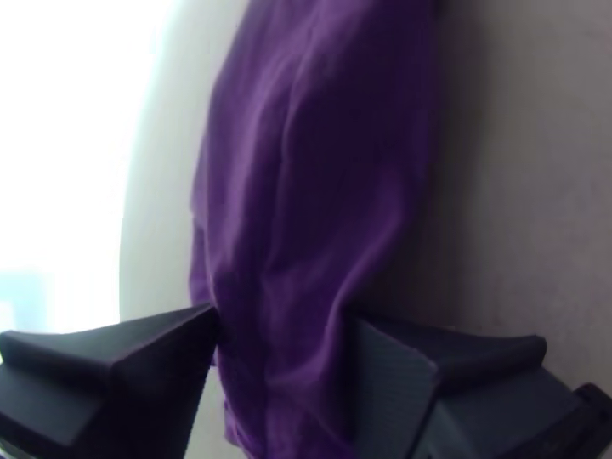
Check the photo: how much farther is the point at (79, 119) than the point at (441, 246) (inches)? Roughly is fine. Say it as you would aloud. thirteen inches
Which one's nearer, the point at (58, 325) or the point at (460, 308)? the point at (460, 308)
Please report the distance between the lens and the point at (89, 128). Measure in inches. Roughly is fine. Say it as you would aloud. eighteen inches
Estimate the camera's range to the point at (55, 39). Measure in inches. Roughly is fine. Say it as you would aloud. thirteen inches
